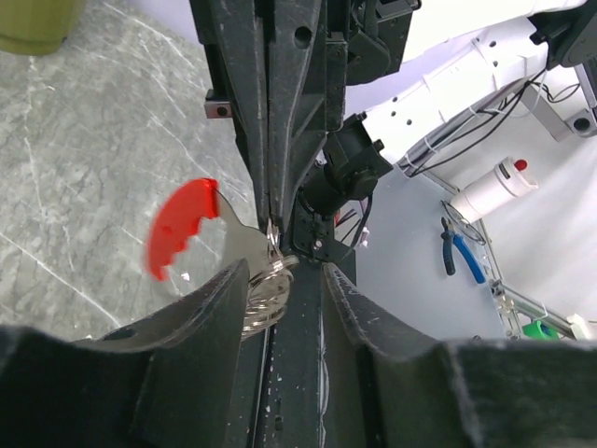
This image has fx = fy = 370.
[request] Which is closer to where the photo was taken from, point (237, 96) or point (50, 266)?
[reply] point (237, 96)
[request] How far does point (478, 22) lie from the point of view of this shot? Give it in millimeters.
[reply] roughly 304 millimeters
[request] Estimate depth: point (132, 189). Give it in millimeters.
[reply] roughly 397 millimeters
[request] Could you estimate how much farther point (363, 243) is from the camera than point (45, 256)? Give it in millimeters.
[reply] roughly 265 millimeters
